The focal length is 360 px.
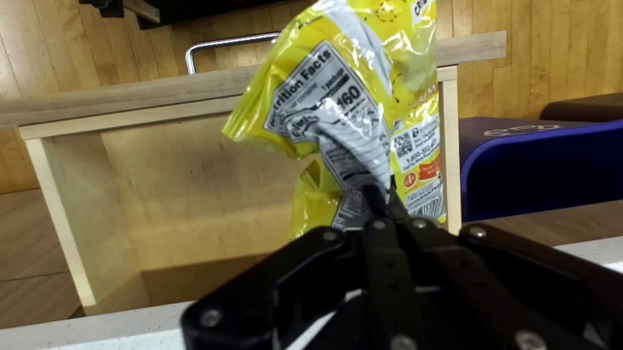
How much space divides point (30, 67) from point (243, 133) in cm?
123.4

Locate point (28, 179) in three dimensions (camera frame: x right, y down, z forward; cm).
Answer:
(-89.4, 1.3, 112.1)

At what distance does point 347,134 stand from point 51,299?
0.435 meters

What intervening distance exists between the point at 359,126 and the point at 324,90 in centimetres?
1.9

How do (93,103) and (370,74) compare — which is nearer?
(370,74)

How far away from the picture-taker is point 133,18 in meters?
1.011

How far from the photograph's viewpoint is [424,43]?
15.5cm

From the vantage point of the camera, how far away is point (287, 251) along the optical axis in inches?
4.46

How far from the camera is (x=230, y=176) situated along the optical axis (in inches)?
15.98

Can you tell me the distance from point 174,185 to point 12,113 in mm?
158

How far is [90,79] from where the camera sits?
3.445 feet

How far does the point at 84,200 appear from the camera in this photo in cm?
34.6

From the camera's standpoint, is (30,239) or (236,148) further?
(30,239)

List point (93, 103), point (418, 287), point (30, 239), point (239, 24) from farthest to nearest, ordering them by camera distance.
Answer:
point (239, 24) → point (30, 239) → point (93, 103) → point (418, 287)

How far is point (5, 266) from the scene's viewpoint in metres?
0.511

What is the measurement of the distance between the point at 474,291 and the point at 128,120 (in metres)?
0.295

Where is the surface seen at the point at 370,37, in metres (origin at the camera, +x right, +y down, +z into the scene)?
(0.022, -0.055, 0.142)

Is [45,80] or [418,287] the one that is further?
[45,80]

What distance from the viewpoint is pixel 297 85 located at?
0.457 ft

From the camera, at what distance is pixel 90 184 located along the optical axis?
360 mm

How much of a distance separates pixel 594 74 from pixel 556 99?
5.02 inches

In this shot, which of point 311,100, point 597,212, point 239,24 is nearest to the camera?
point 311,100

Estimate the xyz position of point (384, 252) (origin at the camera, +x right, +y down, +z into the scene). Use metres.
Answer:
(0.021, 0.023, 0.105)
